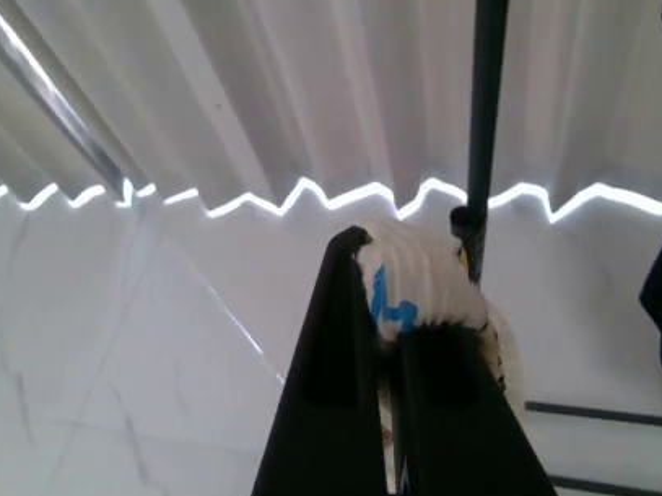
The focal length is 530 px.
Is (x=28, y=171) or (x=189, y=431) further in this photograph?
(x=28, y=171)

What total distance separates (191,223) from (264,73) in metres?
0.486

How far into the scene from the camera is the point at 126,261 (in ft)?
4.857

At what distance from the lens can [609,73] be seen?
3.627 ft

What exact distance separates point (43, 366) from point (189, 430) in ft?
1.518

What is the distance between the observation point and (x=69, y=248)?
5.056ft

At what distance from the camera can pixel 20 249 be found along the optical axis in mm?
1568

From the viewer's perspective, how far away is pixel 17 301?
4.820 ft

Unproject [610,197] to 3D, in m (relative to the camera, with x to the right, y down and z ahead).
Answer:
(0.678, -0.122, 1.282)

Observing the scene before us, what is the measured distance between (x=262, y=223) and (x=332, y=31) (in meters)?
0.547

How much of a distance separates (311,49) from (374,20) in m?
0.160

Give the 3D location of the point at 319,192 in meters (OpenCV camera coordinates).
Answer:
(-0.033, -0.154, 1.483)

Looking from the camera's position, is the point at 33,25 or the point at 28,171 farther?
the point at 28,171

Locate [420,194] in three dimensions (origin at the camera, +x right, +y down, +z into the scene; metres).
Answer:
(0.243, -0.145, 1.445)

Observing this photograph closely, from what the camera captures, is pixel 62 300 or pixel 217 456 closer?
pixel 217 456

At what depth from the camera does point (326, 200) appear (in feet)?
4.804

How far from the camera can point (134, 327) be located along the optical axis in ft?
4.464

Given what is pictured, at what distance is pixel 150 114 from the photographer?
54.15 inches

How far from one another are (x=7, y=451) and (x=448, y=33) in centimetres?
139.8

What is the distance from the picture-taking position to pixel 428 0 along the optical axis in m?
1.091

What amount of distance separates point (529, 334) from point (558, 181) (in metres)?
0.394
